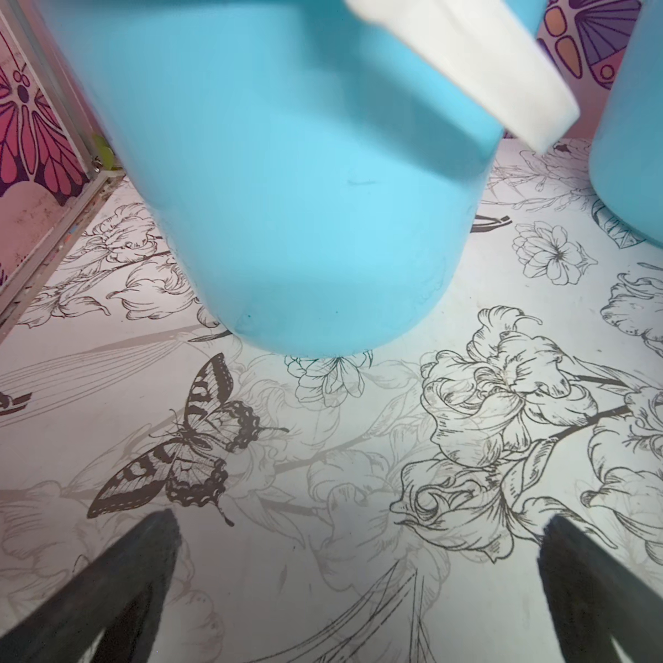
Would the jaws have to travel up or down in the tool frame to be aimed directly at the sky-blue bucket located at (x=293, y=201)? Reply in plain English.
In gripper coordinates, pointing straight at the sky-blue bucket located at (x=293, y=201) requires the gripper to move up.
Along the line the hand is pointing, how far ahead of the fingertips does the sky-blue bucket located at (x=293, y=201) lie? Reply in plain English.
Projected onto the approach axis, the distance from the fingertips to the sky-blue bucket located at (x=293, y=201) comes to 6.1 cm.
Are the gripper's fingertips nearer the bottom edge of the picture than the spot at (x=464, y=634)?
No.
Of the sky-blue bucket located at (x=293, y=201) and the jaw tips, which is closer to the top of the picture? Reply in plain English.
The sky-blue bucket located at (x=293, y=201) is closer to the top edge than the jaw tips.
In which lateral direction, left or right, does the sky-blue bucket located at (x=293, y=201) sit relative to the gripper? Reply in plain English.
Relative to my fingers, the sky-blue bucket located at (x=293, y=201) is on my left.
